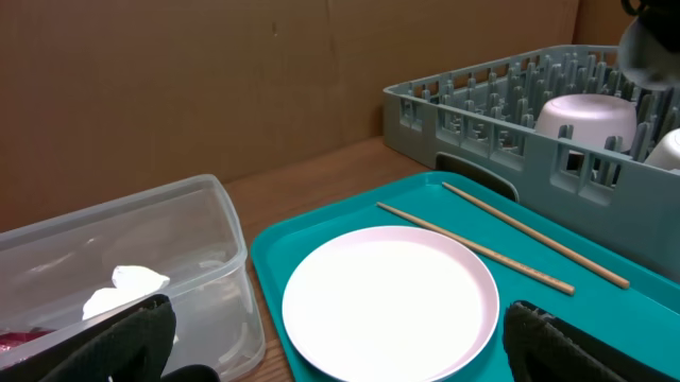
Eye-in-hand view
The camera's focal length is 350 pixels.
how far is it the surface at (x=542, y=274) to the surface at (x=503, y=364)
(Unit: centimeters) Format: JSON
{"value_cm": 10.6}
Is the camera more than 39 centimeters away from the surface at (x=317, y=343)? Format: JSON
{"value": false}
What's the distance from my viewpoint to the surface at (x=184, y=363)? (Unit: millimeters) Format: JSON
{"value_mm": 243}
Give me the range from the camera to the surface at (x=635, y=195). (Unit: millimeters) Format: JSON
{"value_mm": 298}
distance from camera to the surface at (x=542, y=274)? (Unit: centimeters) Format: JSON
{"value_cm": 31.6}
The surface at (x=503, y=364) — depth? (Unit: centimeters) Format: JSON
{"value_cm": 25.2}
